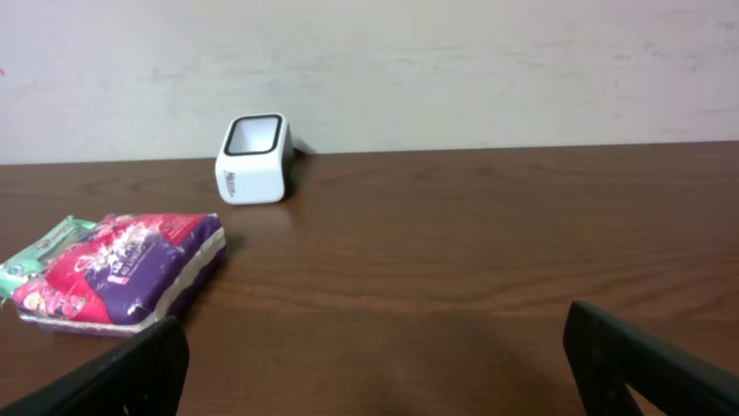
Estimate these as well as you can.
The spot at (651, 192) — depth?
The distance between the camera and the spot at (651, 192) comes out to 0.443 meters.
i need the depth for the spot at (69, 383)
In this image, the depth of the spot at (69, 383) is roughly 0.064 meters.
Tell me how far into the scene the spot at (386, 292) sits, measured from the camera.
The spot at (386, 292) has a depth from the camera of 0.340 meters.
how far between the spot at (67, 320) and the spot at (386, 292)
The distance separating the spot at (67, 320) and the spot at (386, 292) is roughly 0.261 meters.
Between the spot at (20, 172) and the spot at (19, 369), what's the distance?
Between the spot at (20, 172) and the spot at (19, 369), the distance is 0.551 meters.
